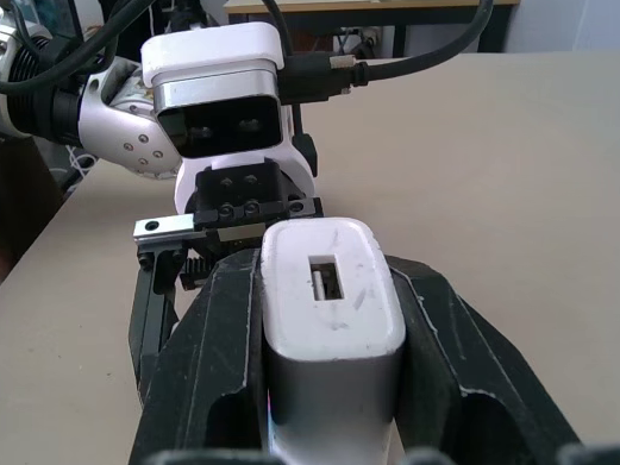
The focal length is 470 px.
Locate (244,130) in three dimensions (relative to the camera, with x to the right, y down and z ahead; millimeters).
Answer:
(-23, -35, 161)

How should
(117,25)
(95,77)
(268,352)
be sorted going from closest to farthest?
(268,352) → (117,25) → (95,77)

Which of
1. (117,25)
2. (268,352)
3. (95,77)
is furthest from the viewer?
(95,77)

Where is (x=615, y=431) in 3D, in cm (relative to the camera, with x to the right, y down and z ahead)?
(10.3, 6.7, 16.5)

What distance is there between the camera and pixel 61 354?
0.196 metres

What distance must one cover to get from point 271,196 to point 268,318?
10.5 cm

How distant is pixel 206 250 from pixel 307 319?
0.114m

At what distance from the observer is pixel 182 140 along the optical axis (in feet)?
0.521

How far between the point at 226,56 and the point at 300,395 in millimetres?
110

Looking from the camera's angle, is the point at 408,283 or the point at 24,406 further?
the point at 24,406

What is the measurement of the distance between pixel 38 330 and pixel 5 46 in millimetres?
152

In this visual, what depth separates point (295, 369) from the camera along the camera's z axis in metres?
0.069

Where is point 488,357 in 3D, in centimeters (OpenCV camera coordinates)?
(2.4, 1.7, 6.4)

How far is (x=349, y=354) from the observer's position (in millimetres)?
68

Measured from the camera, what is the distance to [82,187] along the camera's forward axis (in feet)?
1.130

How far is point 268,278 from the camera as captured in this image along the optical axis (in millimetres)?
80

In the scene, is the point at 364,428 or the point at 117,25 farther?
the point at 117,25

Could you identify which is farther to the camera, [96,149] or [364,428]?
[96,149]

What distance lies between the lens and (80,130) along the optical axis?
0.257m

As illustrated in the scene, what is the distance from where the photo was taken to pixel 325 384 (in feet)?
0.233

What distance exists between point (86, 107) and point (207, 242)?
13.5 cm

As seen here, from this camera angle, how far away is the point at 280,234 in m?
0.089

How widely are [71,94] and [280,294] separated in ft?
0.783
